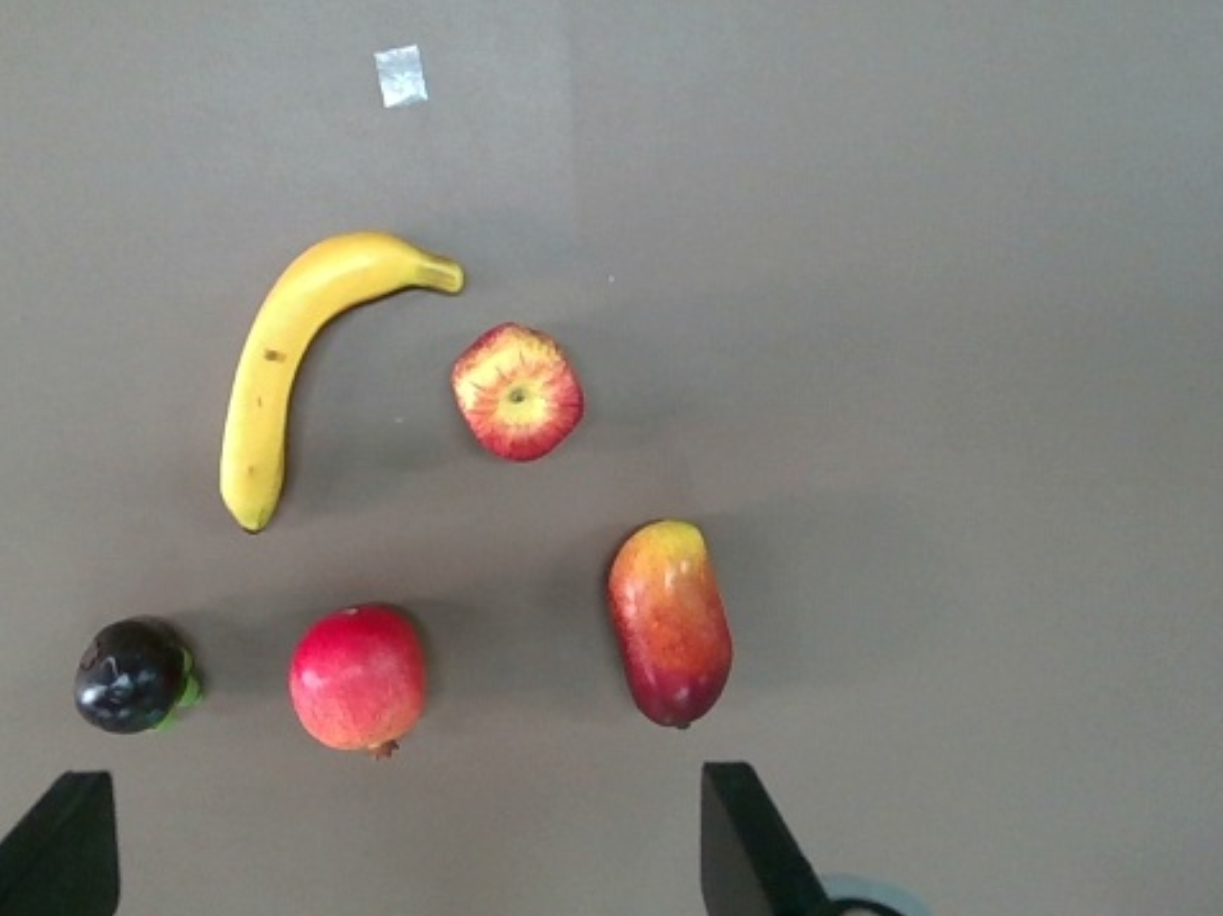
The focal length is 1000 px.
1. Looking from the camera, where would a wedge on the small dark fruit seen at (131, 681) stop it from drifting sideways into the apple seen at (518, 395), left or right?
right
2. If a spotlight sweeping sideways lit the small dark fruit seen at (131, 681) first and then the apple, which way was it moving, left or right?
right
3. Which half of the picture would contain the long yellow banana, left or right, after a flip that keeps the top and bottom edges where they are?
right
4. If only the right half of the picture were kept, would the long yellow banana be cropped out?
yes
